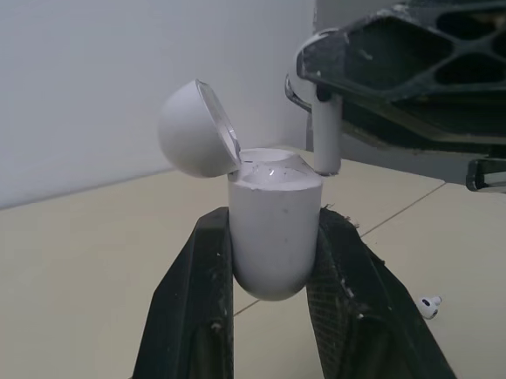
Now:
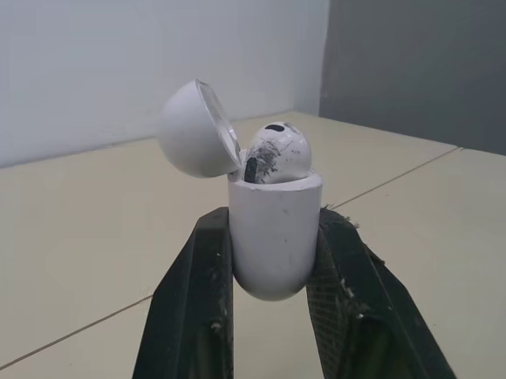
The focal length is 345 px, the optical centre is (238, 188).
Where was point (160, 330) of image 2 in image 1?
on the gripper
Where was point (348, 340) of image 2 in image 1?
on the gripper
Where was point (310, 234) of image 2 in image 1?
on the gripper
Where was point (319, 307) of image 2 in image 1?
on the gripper
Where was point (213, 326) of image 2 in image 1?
on the gripper
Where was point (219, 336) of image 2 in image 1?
on the gripper
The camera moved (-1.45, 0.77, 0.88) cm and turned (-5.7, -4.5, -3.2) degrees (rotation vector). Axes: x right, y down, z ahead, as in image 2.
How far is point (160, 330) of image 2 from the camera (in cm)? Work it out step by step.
In image 1: it moves with the camera, so can't triangulate
Estimated depth ≈ 5.8 cm
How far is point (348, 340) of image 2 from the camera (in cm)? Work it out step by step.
In image 1: it moves with the camera, so can't triangulate
Estimated depth ≈ 6.1 cm
